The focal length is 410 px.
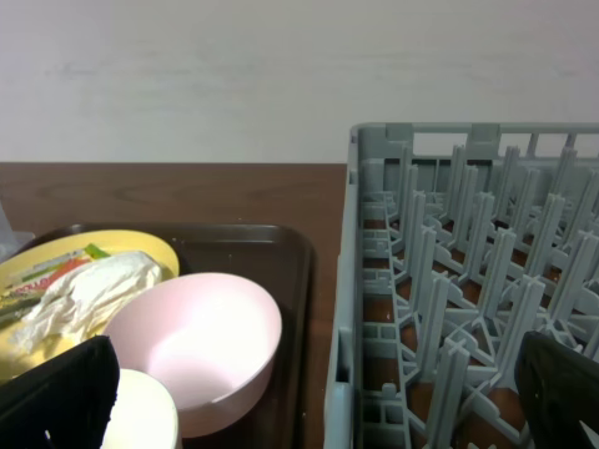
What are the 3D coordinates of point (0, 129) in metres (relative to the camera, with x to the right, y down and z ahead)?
(-0.472, -0.151, 0.642)

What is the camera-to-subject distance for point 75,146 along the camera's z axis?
64.4 cm

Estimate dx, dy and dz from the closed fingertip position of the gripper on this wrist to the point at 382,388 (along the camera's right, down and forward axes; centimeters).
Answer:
(5.0, 6.8, 15.6)

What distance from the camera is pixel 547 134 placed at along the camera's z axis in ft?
1.442

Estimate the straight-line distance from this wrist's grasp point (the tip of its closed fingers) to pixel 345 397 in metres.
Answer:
0.078

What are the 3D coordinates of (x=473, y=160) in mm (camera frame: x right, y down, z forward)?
(191, -71, 440)

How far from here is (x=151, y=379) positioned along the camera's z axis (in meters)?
0.188

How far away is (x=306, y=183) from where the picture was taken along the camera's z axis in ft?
1.809

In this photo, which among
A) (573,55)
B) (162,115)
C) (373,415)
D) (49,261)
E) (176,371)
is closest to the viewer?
(373,415)

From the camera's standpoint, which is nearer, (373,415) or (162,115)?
(373,415)

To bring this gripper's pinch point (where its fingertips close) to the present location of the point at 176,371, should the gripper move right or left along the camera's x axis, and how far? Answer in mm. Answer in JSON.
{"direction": "left", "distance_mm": 88}

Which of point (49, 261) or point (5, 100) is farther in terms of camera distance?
point (5, 100)

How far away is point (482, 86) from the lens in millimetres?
530

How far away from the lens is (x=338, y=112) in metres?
0.570

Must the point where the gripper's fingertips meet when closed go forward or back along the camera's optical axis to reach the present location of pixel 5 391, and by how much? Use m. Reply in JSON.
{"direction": "back", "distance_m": 0.026}

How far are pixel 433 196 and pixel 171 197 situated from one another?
32.7cm

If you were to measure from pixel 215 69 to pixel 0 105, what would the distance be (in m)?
0.349

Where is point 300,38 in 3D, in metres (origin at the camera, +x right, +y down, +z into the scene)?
(0.001, -0.242, 0.524)

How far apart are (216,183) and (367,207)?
22.1cm

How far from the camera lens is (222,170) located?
1.985ft

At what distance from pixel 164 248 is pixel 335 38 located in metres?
0.341

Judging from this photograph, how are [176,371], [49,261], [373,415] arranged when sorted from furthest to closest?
1. [49,261]
2. [176,371]
3. [373,415]

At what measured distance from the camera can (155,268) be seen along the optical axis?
0.350m

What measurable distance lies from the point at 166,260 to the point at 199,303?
99 millimetres

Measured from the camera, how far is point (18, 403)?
0.066 metres

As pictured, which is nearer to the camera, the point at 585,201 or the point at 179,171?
the point at 585,201

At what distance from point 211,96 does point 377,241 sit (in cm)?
33.4
